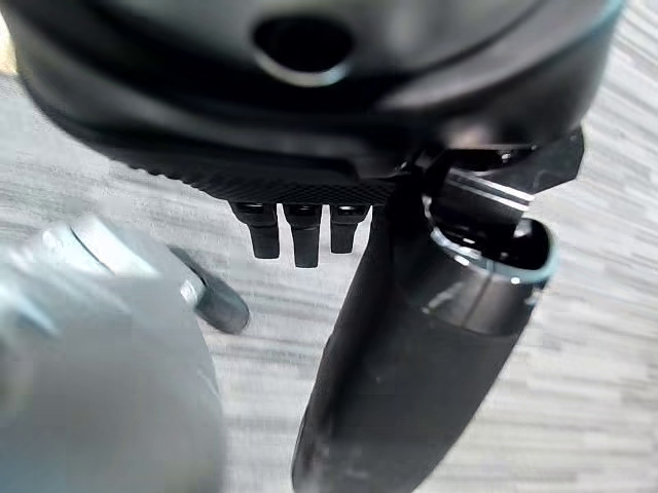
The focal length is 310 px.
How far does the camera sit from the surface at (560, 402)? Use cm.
78.6
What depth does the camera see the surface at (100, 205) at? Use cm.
51.5
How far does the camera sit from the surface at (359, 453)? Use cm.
9.6
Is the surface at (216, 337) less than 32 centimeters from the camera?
No
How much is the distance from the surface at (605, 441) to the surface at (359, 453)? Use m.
1.105
